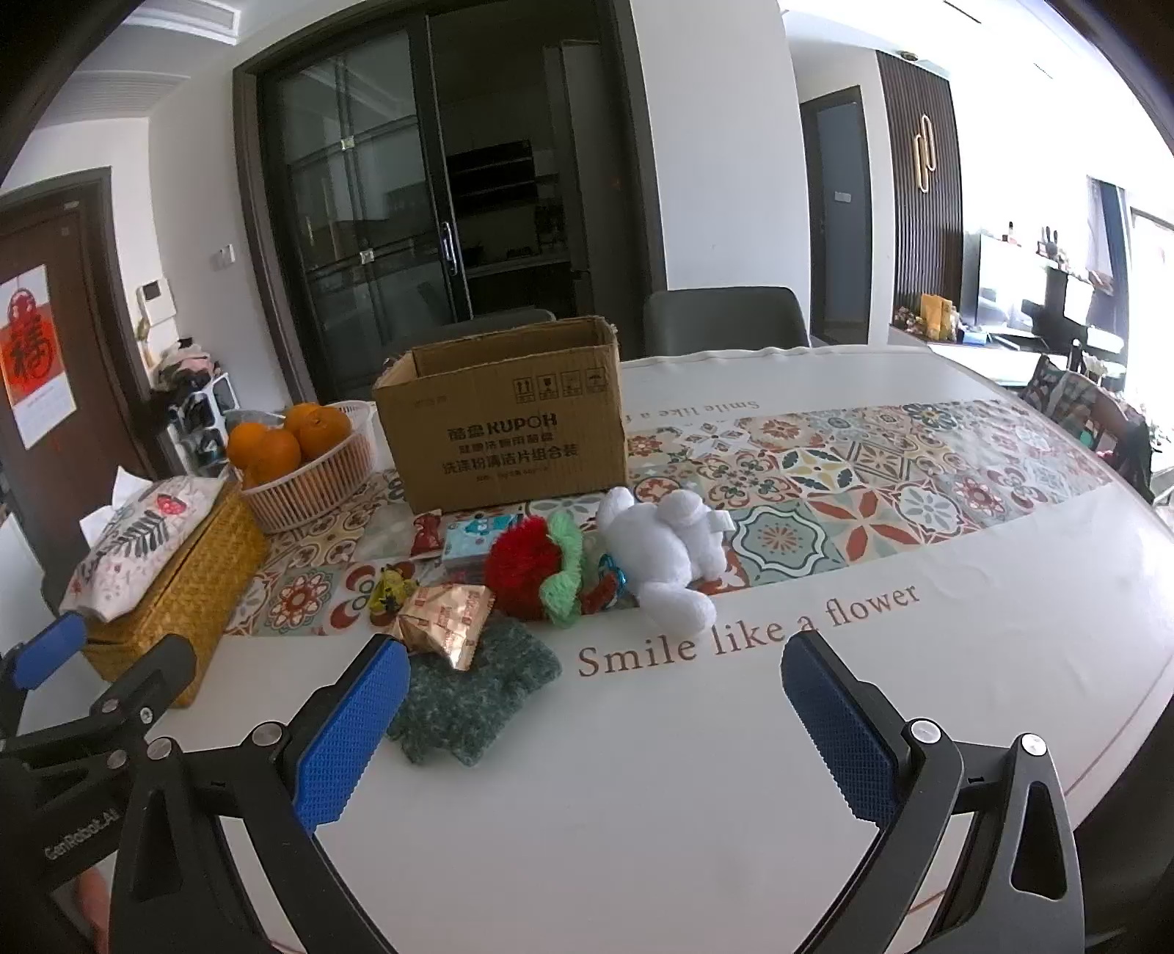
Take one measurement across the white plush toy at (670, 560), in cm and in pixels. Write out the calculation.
Real size ≈ 8.9 cm
Edges: (608, 548), (723, 572)
Size in pixels = sqrt((723 - 608)^2 + (572 - 548)^2) = 117 px
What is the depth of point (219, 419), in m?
1.37
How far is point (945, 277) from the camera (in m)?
2.04
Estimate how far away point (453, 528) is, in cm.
39.1
